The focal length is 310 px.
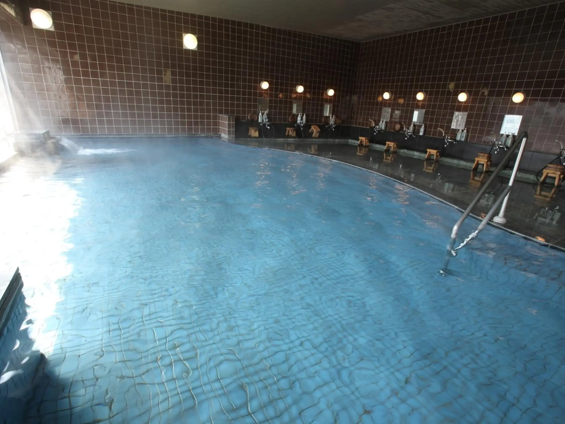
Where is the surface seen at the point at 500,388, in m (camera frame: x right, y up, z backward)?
(1.22, -0.98, -1.69)

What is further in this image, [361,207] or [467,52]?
[467,52]

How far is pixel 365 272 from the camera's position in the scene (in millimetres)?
2764

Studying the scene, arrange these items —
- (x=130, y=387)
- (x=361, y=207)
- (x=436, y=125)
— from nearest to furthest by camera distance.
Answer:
(x=130, y=387) → (x=361, y=207) → (x=436, y=125)

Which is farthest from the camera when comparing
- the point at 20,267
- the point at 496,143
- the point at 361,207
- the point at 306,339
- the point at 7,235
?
the point at 496,143

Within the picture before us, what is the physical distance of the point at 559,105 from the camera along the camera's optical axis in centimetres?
600

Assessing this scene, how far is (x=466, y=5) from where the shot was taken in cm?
612

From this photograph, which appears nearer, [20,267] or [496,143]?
[20,267]

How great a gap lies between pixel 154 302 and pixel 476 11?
8.25 metres

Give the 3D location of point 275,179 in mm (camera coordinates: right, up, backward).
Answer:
(-129, 583, -5473)

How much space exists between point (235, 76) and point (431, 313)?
28.9 feet

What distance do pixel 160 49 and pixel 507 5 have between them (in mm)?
8005

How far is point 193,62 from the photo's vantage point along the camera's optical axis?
337 inches

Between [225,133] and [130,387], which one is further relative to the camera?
[225,133]

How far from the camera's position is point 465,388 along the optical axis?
1.68 metres

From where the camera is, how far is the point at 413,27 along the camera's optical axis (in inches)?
314

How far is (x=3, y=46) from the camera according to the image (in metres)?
6.87

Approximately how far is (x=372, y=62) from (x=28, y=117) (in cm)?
980

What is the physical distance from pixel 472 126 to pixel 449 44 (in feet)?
7.22

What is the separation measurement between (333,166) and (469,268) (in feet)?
13.7

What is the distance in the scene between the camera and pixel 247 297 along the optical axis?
235cm

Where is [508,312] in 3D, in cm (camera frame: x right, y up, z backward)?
(174, -77, -232)

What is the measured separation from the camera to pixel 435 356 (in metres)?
1.88
